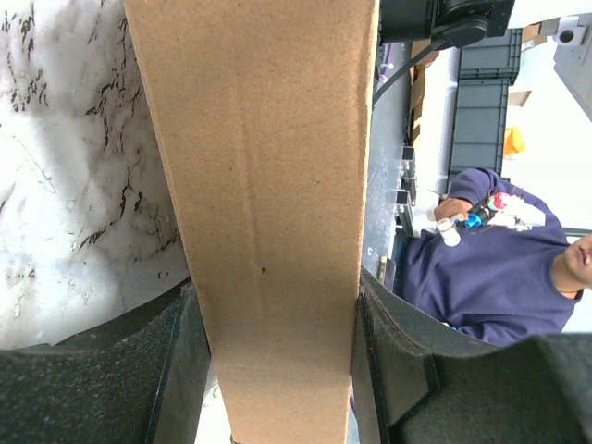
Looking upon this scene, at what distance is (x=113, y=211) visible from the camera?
4.68 inches

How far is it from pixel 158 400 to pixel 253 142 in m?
0.062

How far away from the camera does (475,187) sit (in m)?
1.052

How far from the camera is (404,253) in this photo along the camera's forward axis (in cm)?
121.2

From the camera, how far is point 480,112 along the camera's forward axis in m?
2.298

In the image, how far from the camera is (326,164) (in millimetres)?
88

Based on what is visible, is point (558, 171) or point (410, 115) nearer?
point (410, 115)

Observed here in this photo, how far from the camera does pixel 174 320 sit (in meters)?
0.092

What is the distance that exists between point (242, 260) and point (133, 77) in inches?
2.89

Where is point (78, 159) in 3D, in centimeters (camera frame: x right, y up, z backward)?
(-6.5, 2.0, -10.5)

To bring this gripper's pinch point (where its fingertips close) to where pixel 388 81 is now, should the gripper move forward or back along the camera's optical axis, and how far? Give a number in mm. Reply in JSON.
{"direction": "forward", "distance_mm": 281}

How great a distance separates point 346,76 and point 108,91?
3.10 inches

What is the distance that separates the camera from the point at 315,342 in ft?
0.394

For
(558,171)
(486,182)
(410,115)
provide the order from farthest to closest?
(558,171) > (486,182) > (410,115)

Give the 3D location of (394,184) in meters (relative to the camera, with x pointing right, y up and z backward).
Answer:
(0.210, 0.093, -0.800)

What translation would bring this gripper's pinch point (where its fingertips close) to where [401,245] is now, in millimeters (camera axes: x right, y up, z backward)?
(339, -42, -1026)

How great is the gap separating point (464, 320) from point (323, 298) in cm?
115.0

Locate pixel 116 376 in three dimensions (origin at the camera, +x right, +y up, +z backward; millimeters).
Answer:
(-31, -26, -61)

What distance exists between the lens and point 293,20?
0.072 meters

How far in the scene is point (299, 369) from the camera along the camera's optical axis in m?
0.129

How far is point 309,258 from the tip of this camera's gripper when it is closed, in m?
0.048

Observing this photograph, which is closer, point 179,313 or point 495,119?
point 179,313

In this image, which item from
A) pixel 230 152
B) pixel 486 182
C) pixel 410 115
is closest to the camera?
pixel 230 152

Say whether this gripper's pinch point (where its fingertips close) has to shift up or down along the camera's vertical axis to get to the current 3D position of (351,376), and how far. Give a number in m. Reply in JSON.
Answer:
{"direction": "down", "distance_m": 0.034}

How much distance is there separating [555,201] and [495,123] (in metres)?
0.623

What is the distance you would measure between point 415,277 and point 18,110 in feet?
3.881

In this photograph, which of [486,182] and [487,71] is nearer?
[486,182]
